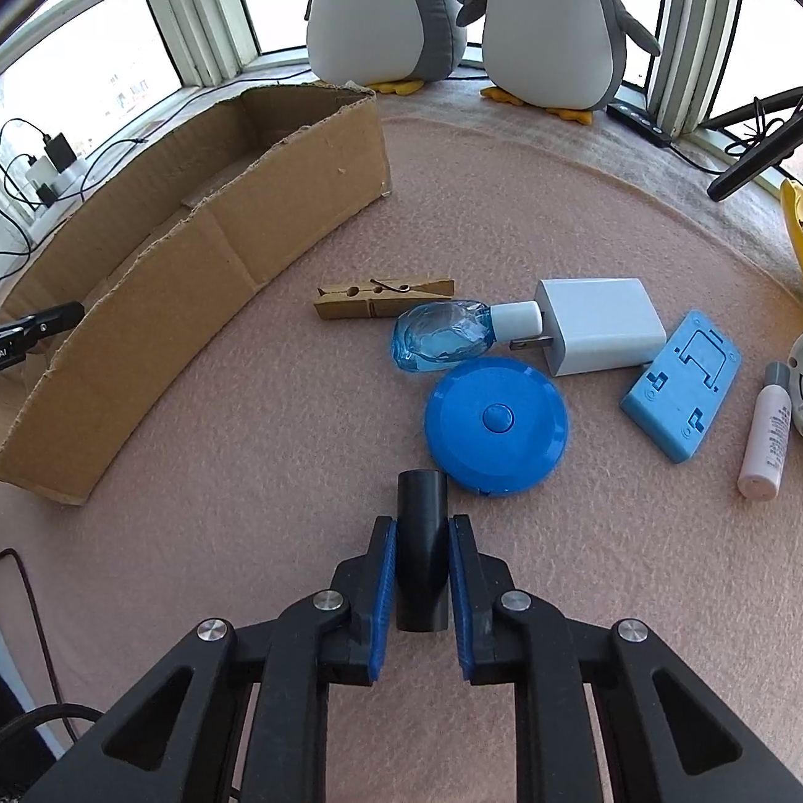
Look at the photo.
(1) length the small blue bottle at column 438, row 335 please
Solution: 5.5 centimetres
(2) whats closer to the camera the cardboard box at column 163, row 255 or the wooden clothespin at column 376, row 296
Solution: the cardboard box
